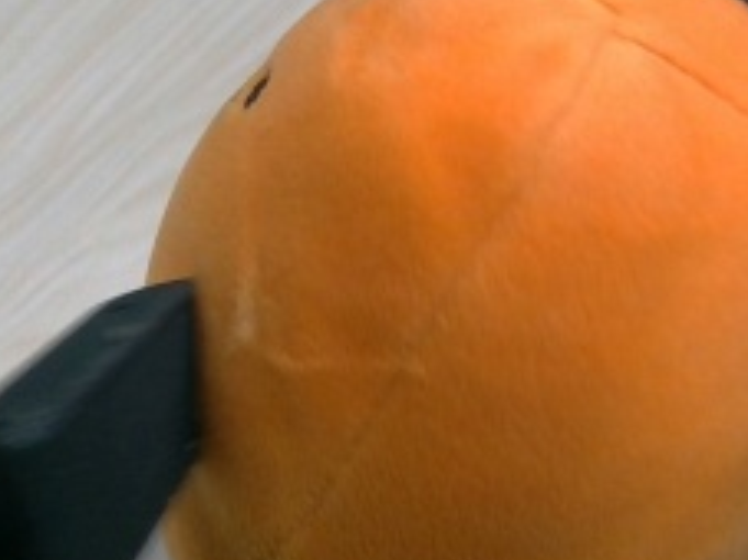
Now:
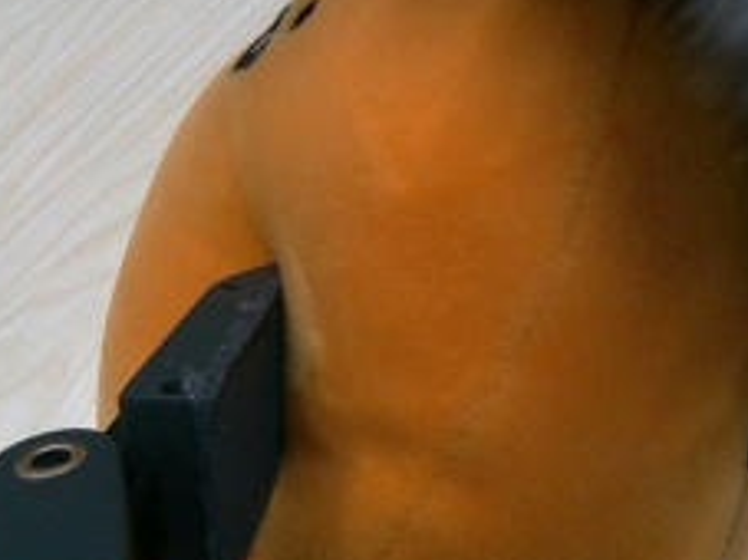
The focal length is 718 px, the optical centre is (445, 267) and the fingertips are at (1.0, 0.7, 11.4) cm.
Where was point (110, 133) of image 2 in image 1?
[162, 81]
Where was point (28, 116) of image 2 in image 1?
[78, 57]
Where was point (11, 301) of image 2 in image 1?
[79, 240]
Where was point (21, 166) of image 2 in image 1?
[75, 107]
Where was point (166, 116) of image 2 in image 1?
[216, 69]
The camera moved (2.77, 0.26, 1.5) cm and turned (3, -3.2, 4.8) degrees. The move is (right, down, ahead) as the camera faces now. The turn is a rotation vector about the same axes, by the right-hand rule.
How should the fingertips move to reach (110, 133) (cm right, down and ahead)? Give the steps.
In image 1: (162, 81)
Lens distortion: small
Without the rotation = (162, 81) rotated by (-3, 3.2, -4.8) degrees = (198, 146)
Parallax in x = 198 - 110 = 88 px
Pixels from centre = 198 - 445 = -247 px
Depth = (focal length × move right - pixels from centre × move ahead) / parallax = (718 × 2.77 - (-247) × 1.5) / 88 = (1988.86 - (-370.5)) / 88 = 2359.36 / 88 = 26.8 cm
Right of the camera = (x - centre x) × depth / focal length = (110 - 445) × 26.8 / 718 = -12.5 cm
Down from the camera = (y - centre y) × depth / focal length = (133 - 267) × 26.8 / 718 = -5.0 cm
Offset = (right, down, depth) - fingertips = (-12.5, -5.0, 26.8) - (1.0, 0.7, 11.4) = (-13.5, -5.7, 15.4) cm
Is that point where the fingertips would close? no
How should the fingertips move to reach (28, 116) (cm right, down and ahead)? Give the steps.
In image 1: (78, 57)
Lens distortion: small
Without the rotation = (78, 57) rotated by (-3, 3.2, -4.8) degrees = (117, 131)
Parallax in x = 117 - 28 = 89 px
Pixels from centre = 117 - 445 = -328 px
Depth = (focal length × move right - pixels from centre × move ahead) / parallax = (718 × 2.77 - (-328) × 1.5) / 89 = (1988.86 - (-492)) / 89 = 2480.86 / 89 = 27.9 cm
Right of the camera ≈ -16.4 cm
Down from the camera ≈ -5.9 cm
Offset = (right, down, depth) - fingertips = (-16.4, -5.9, 27.9) - (1.0, 0.7, 11.4) = (-17.4, -6.6, 16.5) cm
Is that point where the fingertips would close? no
